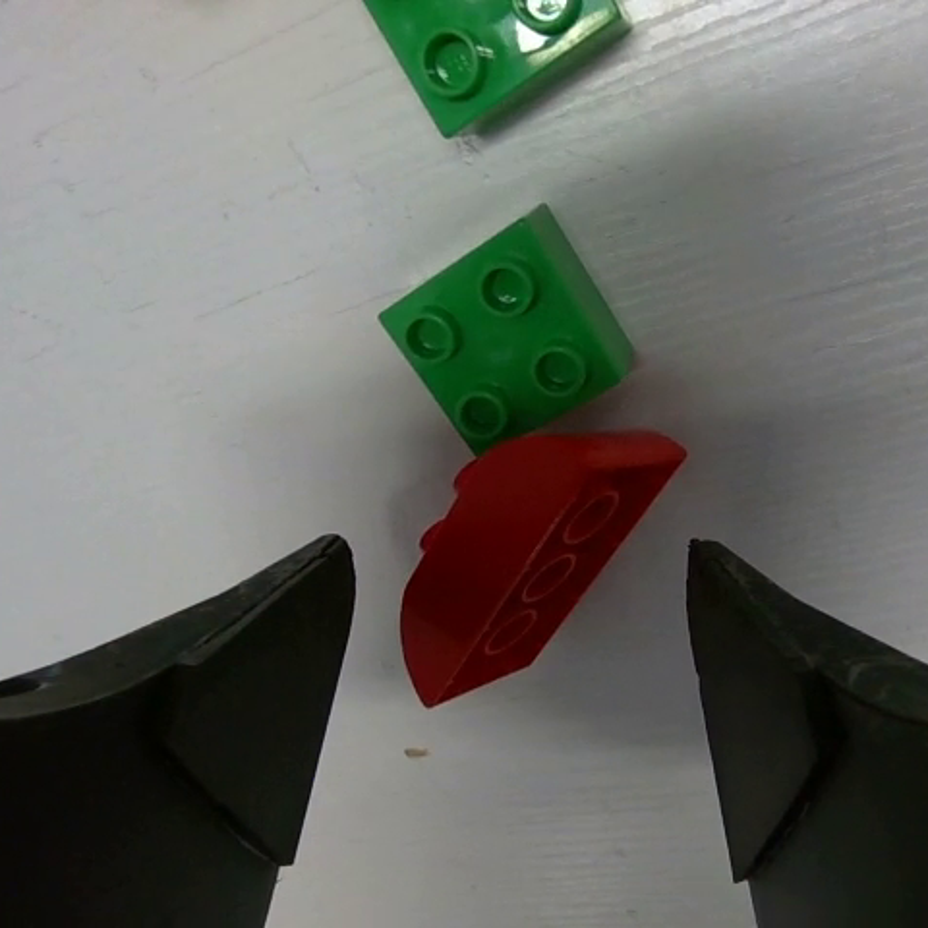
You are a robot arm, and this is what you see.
(1) How far in front of the tool tip does the green brick at pixel [513, 339] sit along the approach axis, ignoring sideways offset? Use a full sentence.
Solution: Counting only the direction the gripper points, the green brick at pixel [513, 339] is ahead of the jaw tips by 1.6 centimeters.
(2) Tell me the sideways offset of the red lego at pixel [548, 503] relative to the end effector. Use a full sentence.
Solution: Measured left/right from the fingertips, the red lego at pixel [548, 503] sits 0.6 centimeters right.
(3) What is the distance between the camera and the red lego at pixel [548, 503]? Use a full sentence.
Solution: The depth of the red lego at pixel [548, 503] is 12.6 centimeters.
